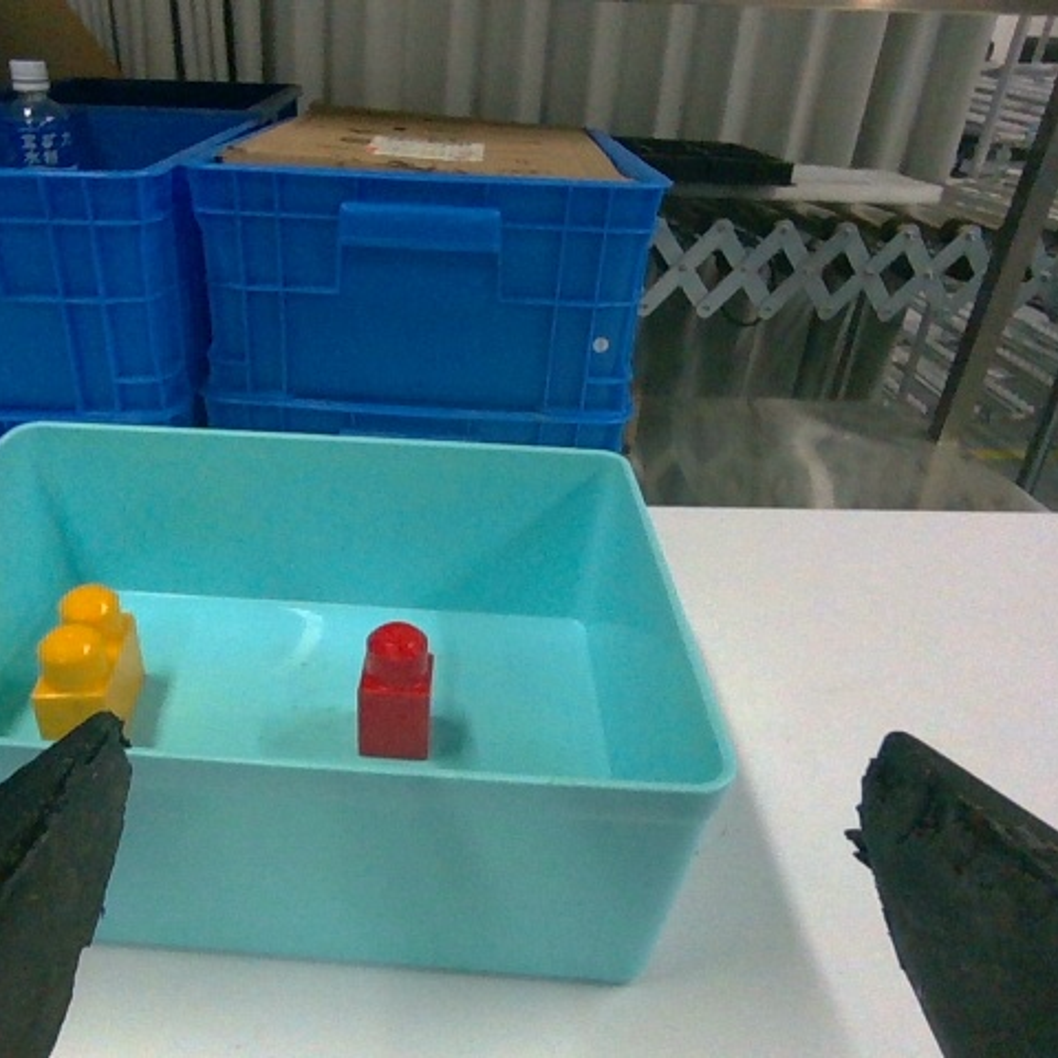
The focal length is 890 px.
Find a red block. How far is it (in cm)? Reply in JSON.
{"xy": [393, 688], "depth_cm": 36.4}
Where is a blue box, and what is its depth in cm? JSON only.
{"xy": [358, 847], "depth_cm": 26.0}
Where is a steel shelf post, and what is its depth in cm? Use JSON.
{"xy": [1012, 241], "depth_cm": 98.2}
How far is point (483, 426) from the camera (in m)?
0.632
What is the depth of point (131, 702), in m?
0.396
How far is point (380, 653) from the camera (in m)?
0.363
